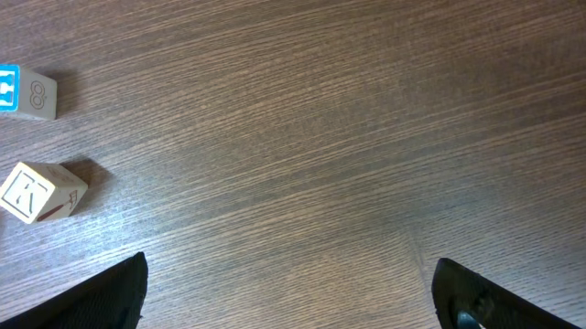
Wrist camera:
At what distance from the camera does the cream cube at pixel (43, 190) appear?
18.5 cm.
How far left or right of the fingertips is the cream cube at pixel (43, 190)?
15.6 cm to the left.
